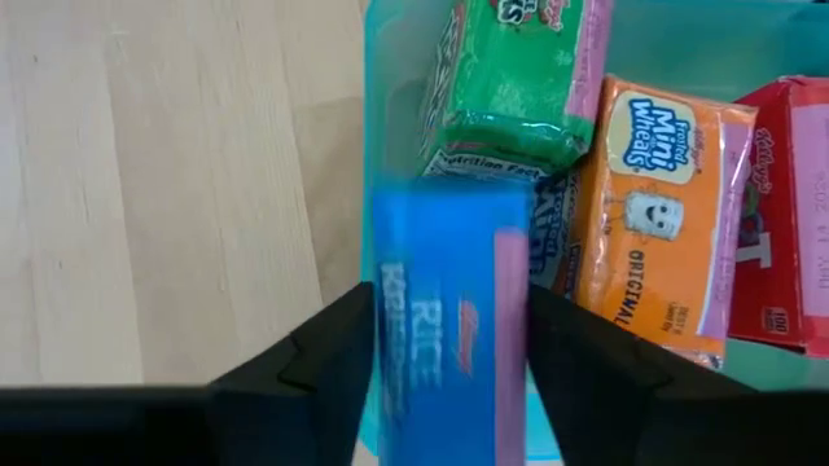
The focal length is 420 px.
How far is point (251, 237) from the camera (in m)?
0.219
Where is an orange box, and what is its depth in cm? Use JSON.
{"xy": [661, 212], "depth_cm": 10.0}
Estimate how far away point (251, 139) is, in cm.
22.4
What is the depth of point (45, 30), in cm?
22.4
